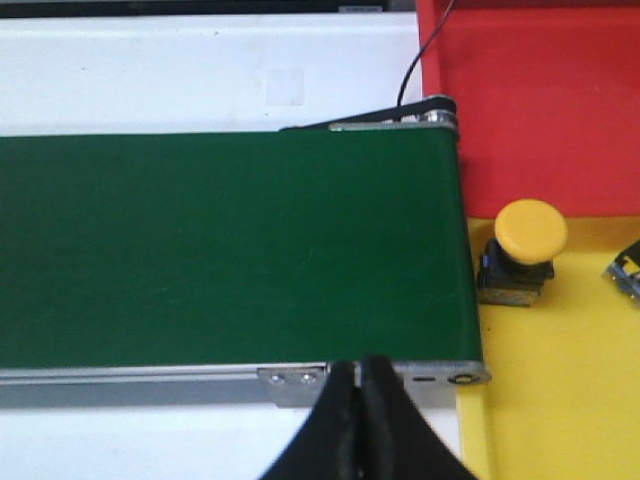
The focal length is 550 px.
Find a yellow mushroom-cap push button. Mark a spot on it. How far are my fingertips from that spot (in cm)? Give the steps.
Where the fingertips would meet: at (371, 403), depth ≈ 11.7 cm
Yellow mushroom-cap push button: at (531, 229), depth ≈ 29.3 cm
Ahead = object depth − fingertip depth = 29.3 − 11.7 = 17.6 cm
Right of the fingertips ≈ 8.8 cm
Down from the fingertips ≈ -4.3 cm
Total distance = √(ahead² + right² + down²) = √(17.6² + 8.8² + (-4.3)²) = 20.1 cm
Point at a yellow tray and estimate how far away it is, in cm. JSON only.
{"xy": [593, 428], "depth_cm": 31.6}
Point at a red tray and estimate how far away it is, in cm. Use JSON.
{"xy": [590, 105], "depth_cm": 43.4}
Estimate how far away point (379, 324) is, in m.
0.278
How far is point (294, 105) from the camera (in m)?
0.444
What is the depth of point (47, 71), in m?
0.469
